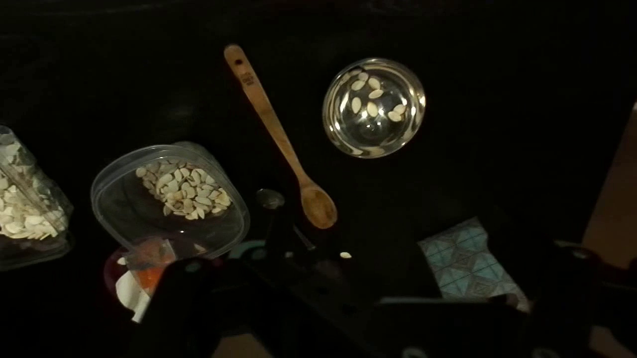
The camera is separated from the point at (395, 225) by 60.4 cm.
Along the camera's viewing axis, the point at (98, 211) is 42.5 cm out.
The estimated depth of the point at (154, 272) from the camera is 52.9 cm.
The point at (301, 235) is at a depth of 59.0 cm.
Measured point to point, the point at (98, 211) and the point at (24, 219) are 13.5 cm apart.
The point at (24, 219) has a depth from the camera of 47.3 cm.
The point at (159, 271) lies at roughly 52.5 cm from the camera.
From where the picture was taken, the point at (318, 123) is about 48.6 cm away.
